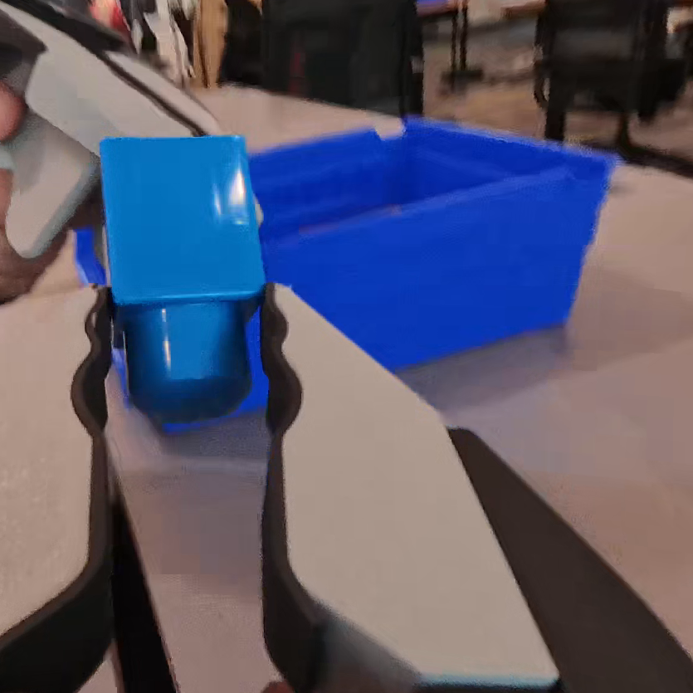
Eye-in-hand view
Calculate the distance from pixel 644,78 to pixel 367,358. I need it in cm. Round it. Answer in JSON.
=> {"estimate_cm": 298}
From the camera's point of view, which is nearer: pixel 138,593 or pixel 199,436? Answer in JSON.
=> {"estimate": "pixel 138,593"}
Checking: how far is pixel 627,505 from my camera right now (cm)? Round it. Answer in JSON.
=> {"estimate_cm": 32}
